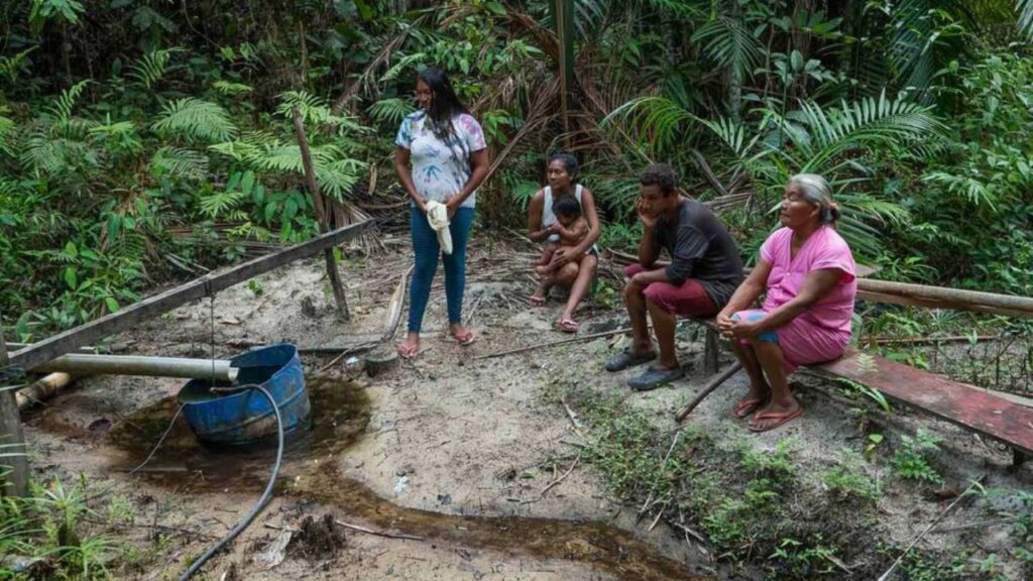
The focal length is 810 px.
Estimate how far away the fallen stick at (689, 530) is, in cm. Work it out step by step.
Edges: (667, 520), (706, 541)
Actual size ≈ 19.9 cm
Size in the image = √((706 − 667)² + (541 − 520)²) = 44 px
Distance from the camera = focal length × actual size / size in the image = 810 × 19.9 / 44 = 366.3 cm
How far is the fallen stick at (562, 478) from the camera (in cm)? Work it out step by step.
Edges: (538, 497), (580, 456)
Actual size ≈ 29.3 cm
Size in the image = √((580 − 538)² + (497 − 456)²) = 59 px
Distance from the camera = focal length × actual size / size in the image = 810 × 29.3 / 59 = 402.3 cm
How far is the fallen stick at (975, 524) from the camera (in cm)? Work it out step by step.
Edges: (935, 530), (1016, 519)
Actual size ≈ 32.0 cm
Size in the image = √((1016 − 935)² + (530 − 519)²) = 82 px
Distance from the camera = focal length × actual size / size in the image = 810 × 32.0 / 82 = 316.1 cm
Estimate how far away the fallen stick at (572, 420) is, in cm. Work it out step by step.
Edges: (561, 398), (584, 438)
Actual size ≈ 25.5 cm
Size in the image = √((584 − 561)² + (438 − 398)²) = 46 px
Distance from the camera = focal length × actual size / size in the image = 810 × 25.5 / 46 = 449.0 cm
